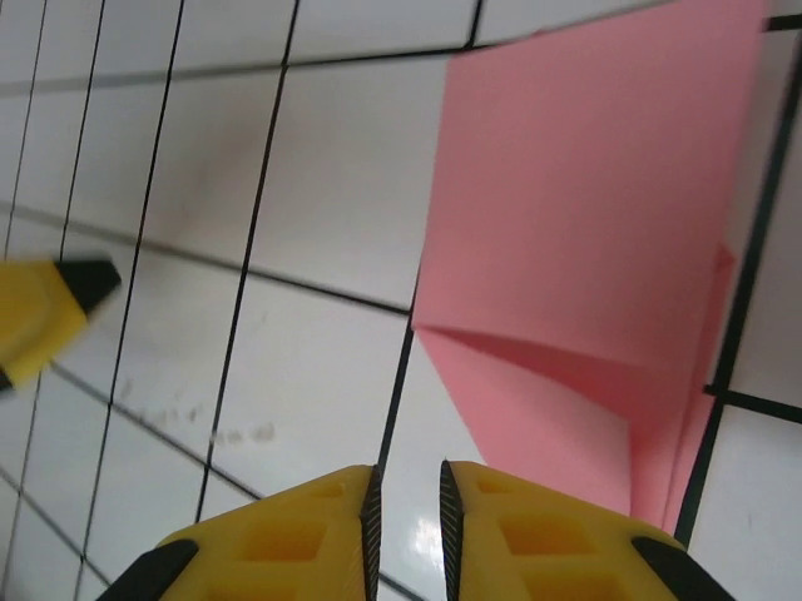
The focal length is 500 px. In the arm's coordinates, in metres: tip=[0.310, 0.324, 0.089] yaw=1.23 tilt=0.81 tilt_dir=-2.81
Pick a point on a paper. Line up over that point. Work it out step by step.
Paper: pixel (574, 269)
Going straight down, the gripper lands at: (544, 439)
Error right in the picture ≈ 0.013 m
Error up in the picture ≈ 0.053 m
Picture right, in the arm's axes = (cos(yaw), sin(yaw)) = (cos(1.23), sin(1.23)) = (0.334, 0.942)
Picture up, in the arm's axes = (-sin(yaw), cos(yaw)) = (-0.942, 0.334)
Move = error right × picture right + error up × picture up = 0.013 × (0.334, 0.942) + 0.053 × (-0.942, 0.334) = (-0.046, 0.030) m
New position = tip + move = (0.310, 0.324) + (-0.046, 0.030) = (0.264, 0.354) m
Length of the move = √((-0.046)² + 0.030²) = 0.055 m
Lined up to begin with (within 0.02 m)? 0.055 ≥ 0.02, so no
